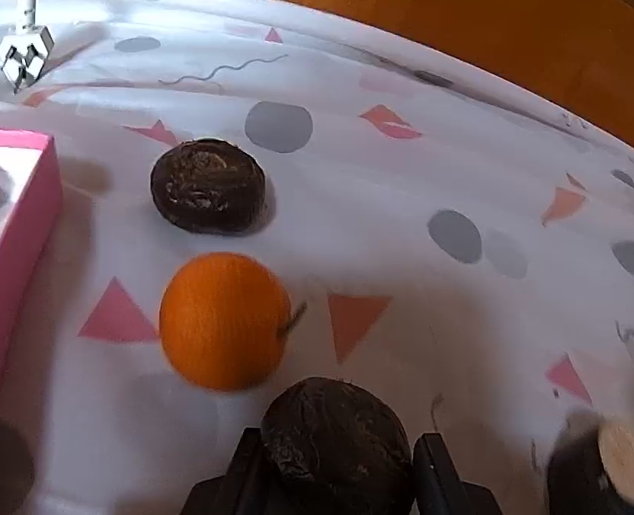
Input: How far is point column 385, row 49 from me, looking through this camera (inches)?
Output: approx. 12.8 inches
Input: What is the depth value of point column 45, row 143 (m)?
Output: approx. 0.137 metres
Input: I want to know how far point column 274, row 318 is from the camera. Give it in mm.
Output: approx. 122 millimetres
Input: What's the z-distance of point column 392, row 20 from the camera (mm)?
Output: approx. 331 millimetres
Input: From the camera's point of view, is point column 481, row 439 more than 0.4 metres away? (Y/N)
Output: N
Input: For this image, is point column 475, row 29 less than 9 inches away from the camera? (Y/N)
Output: N
